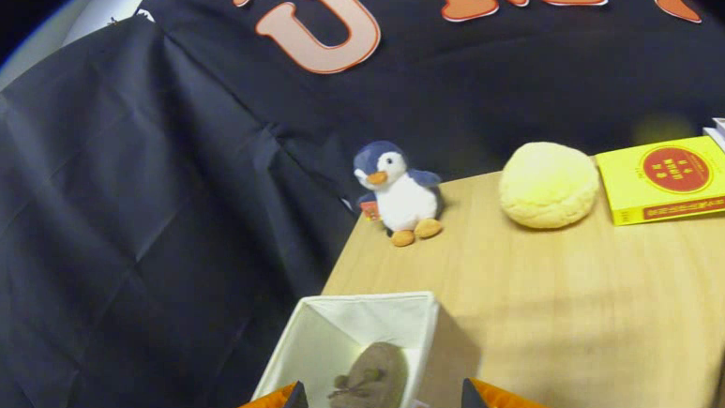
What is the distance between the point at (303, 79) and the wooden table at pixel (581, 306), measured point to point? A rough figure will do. About 88 centimeters
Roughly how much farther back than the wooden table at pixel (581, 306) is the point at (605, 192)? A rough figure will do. About 12 centimeters
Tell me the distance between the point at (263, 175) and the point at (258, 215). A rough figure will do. About 15 centimeters
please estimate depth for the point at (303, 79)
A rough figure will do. About 81 centimeters
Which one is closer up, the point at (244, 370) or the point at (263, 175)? The point at (244, 370)
